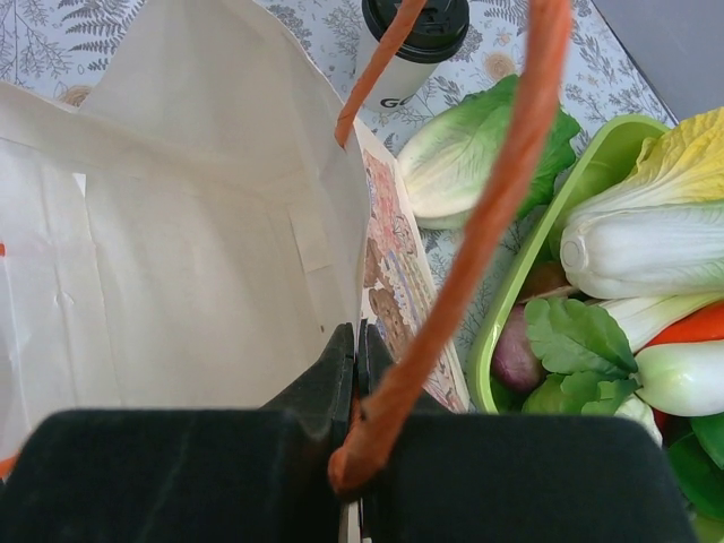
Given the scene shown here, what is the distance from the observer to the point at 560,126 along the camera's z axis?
15.02 inches

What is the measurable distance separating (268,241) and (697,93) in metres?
0.55

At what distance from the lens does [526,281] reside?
1.309ft

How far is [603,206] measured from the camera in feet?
1.32

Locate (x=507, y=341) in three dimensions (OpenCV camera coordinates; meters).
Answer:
(0.119, 0.053, 0.366)

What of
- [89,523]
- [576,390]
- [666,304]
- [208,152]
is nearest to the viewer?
[89,523]

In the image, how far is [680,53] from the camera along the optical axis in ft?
1.74

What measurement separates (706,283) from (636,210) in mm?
80

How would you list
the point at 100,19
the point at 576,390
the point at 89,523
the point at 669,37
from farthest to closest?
1. the point at 669,37
2. the point at 100,19
3. the point at 576,390
4. the point at 89,523

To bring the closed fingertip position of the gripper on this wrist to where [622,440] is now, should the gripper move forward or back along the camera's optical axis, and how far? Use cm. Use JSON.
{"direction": "back", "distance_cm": 11.7}

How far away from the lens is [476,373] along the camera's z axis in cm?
34.4

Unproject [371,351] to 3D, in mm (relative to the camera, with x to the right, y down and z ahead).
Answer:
(2, 19, 114)

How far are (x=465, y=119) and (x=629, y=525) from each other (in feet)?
1.31

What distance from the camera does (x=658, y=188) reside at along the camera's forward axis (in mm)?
401

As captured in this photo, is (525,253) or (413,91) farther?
(413,91)

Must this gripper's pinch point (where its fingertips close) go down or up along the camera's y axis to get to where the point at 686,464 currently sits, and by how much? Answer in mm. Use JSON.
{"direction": "down", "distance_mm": 138}

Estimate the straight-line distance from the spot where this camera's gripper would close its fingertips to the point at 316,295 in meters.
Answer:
0.24

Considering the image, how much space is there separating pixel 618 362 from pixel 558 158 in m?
0.18

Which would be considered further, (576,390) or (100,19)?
(100,19)

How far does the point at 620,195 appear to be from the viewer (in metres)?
0.41

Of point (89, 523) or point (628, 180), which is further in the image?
point (628, 180)

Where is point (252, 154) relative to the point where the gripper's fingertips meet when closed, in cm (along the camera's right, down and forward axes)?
(-6.8, -9.6, 13.1)

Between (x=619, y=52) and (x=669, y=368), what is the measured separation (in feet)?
1.40

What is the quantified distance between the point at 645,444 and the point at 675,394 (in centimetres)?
36.0

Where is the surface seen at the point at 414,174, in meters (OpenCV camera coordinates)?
(0.044, -0.086, 0.375)

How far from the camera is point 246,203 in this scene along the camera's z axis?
34.0cm

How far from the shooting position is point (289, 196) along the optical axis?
35.2 centimetres
